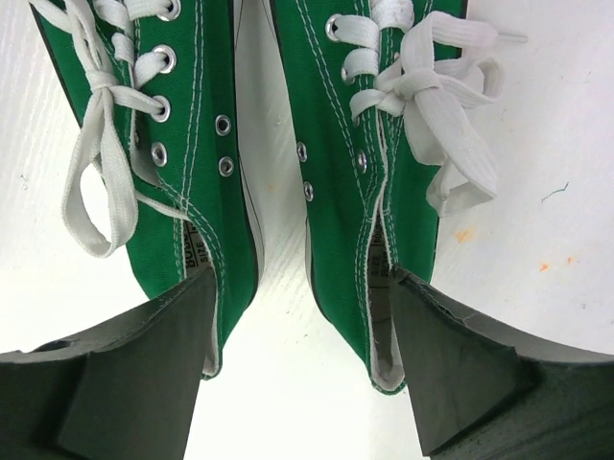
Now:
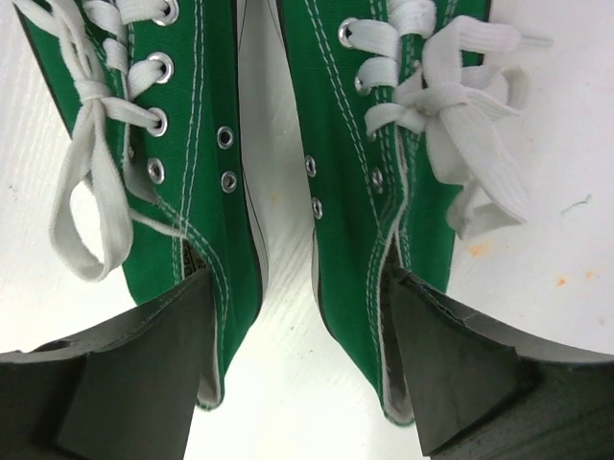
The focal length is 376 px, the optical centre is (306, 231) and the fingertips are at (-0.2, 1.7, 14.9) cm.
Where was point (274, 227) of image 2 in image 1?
[269, 216]
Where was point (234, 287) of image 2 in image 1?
[230, 264]
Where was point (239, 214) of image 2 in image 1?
[236, 197]
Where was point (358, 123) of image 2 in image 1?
[344, 110]
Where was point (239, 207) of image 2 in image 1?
[236, 191]
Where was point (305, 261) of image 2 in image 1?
[299, 248]
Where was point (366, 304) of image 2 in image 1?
[355, 281]
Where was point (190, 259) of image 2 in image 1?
[190, 243]
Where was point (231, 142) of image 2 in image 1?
[228, 129]
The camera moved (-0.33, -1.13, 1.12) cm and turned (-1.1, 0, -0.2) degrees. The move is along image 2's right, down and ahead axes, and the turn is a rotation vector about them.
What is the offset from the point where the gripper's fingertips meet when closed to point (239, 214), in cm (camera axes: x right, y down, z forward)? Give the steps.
Same point in image 1: (236, 197)
Lens distortion: small
Without the rotation = (236, 197) rotated by (1.1, 0, 0.2) degrees = (236, 189)
Disparity in y = 189 − 214 = -25 px
Pixels from centre = 189 − 231 = -42 px
Depth = (focal length × move down − pixels from centre × move ahead) / disparity = (376 × (-1.13) − (-42) × 1.12) / (-25) = (-424.88 − (-47.04)) / (-25) = -377.84 / (-25) = 15.1 cm
Right of the camera = (x − centre x) × depth / focal length = (239 − 306) × 15.1 / 376 = -2.7 cm
Down from the camera = (y − centre y) × depth / focal length = (214 − 231) × 15.1 / 376 = -0.7 cm
From the fingertips = (right, down, depth) − fingertips = (-2.7, -0.7, 15.1) − (-0.2, 1.7, 14.9) = (-2.5, -2.4, 0.2) cm
Between the fingers? no
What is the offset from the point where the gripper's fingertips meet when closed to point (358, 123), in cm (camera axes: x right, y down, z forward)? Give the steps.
Same point in image 1: (344, 110)
Lens distortion: small
Without the rotation = (344, 110) rotated by (1.1, 0, 0.2) degrees = (345, 102)
Disparity in y = 102 − 123 = -21 px
Pixels from centre = 102 − 231 = -129 px
Depth = (focal length × move down − pixels from centre × move ahead) / disparity = (376 × (-1.13) − (-129) × 1.12) / (-21) = (-424.88 − (-144.48)) / (-21) = -280.4 / (-21) = 13.4 cm
Right of the camera = (x − centre x) × depth / focal length = (358 − 306) × 13.4 / 376 = 1.9 cm
Down from the camera = (y − centre y) × depth / focal length = (123 − 231) × 13.4 / 376 = -3.8 cm
From the fingertips = (right, down, depth) − fingertips = (1.9, -3.8, 13.4) − (-0.2, 1.7, 14.9) = (2.1, -5.5, -1.5) cm
Between the fingers? no
